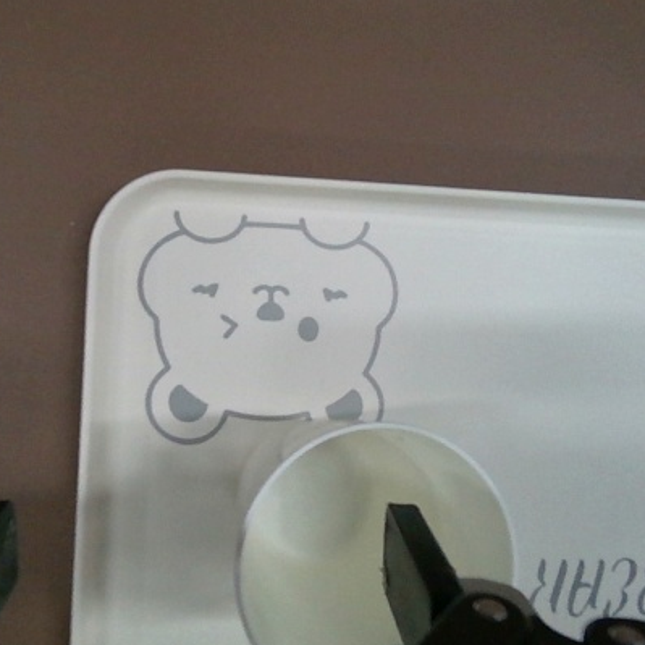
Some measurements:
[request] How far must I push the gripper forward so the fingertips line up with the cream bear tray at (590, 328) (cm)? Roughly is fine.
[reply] 10 cm or so.
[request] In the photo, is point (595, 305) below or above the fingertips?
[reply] In the photo, point (595, 305) is above the fingertips.
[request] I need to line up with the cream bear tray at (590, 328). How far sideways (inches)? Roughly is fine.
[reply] Maybe 6 in right.
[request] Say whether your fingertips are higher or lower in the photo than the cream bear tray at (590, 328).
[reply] The fingertips are lower in the photo.
